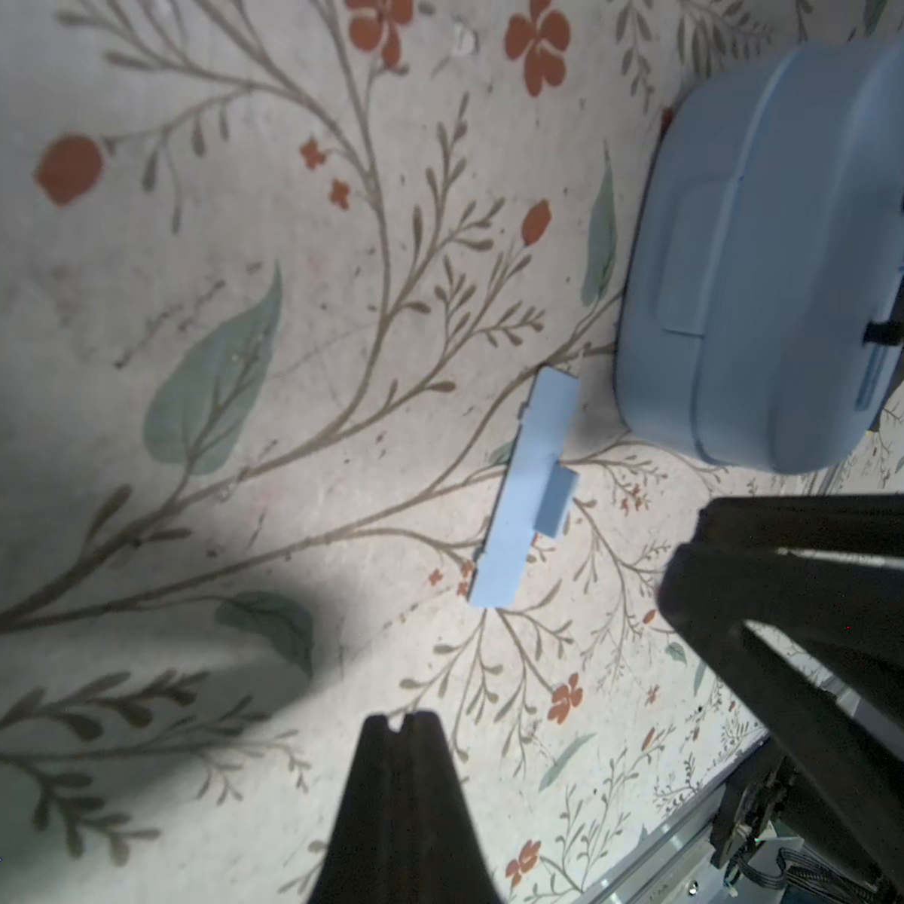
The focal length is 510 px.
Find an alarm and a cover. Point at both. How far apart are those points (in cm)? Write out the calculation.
Alarm: pixel (768, 259), depth: about 10.0 cm
Cover: pixel (525, 485), depth: about 12.4 cm
Difference in the image plane: about 6.1 cm
Depth difference = 12.4 - 10.0 = 2.4 cm
Distance = sqrt(difference in the image plane^2 + depth difference^2) = sqrt(6.1^2 + 2.4^2) = 6.6 cm
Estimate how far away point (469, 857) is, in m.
0.063
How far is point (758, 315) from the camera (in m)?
0.103
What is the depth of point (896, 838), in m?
0.079
